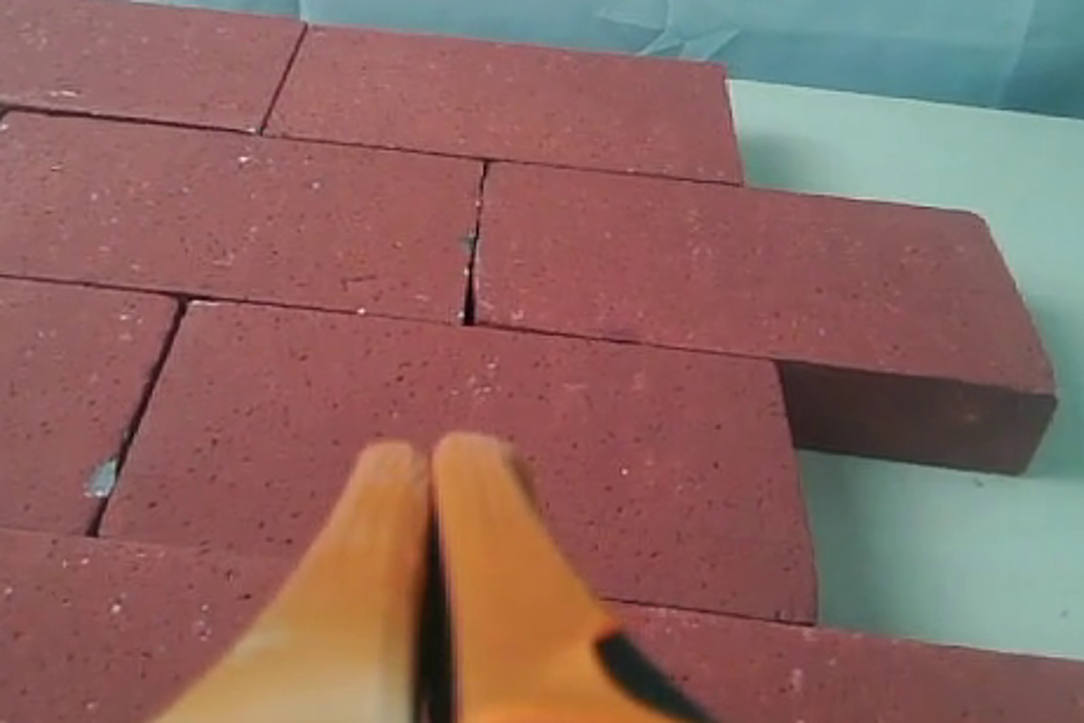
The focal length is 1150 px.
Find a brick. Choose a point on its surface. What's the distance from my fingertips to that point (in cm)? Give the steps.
Where the fingertips would meet: at (437, 525), depth ≈ 12.0 cm
Brick: at (885, 308), depth ≈ 49.1 cm
Forward = object depth − fingertip depth = 49.1 − 12.0 = 37.1 cm
Right of the fingertips ≈ 18.8 cm
Down from the fingertips ≈ 0.6 cm
Total distance = √(forward² + right² + down²) = √(37.1² + 18.8² + 0.6²) = 41.6 cm
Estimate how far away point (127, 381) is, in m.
0.439
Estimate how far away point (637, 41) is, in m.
0.765
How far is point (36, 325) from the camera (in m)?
0.461
